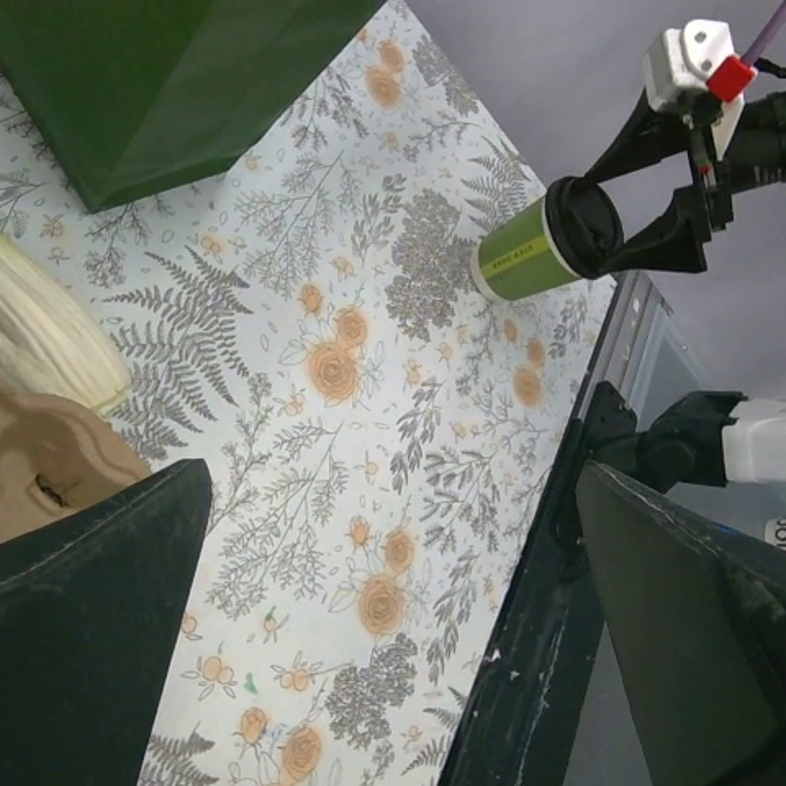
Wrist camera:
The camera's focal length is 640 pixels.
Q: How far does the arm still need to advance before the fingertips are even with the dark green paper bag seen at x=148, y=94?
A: Close to 0.207 metres.
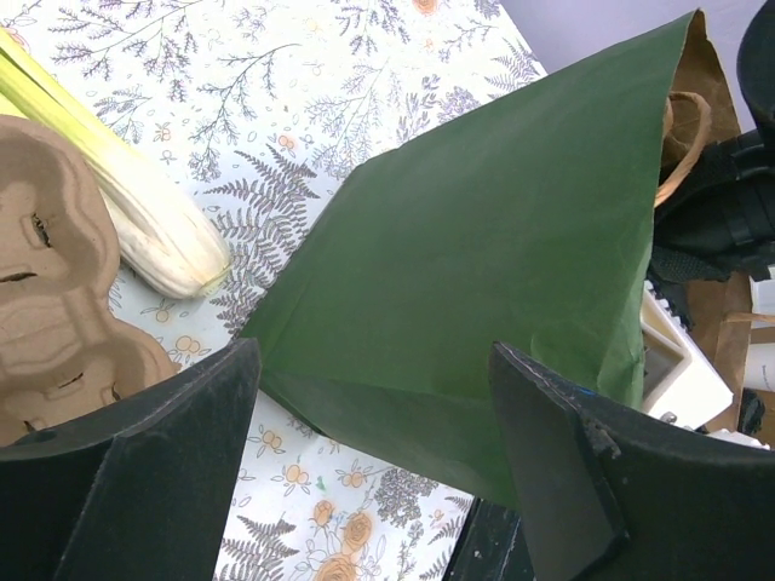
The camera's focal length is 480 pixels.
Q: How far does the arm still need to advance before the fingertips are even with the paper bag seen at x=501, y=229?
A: Close to 0.066 metres.
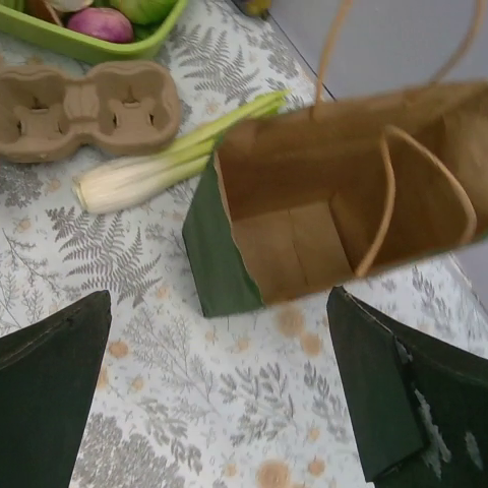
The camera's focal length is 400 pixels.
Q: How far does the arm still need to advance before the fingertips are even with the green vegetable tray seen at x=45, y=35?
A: Close to 0.394 metres.
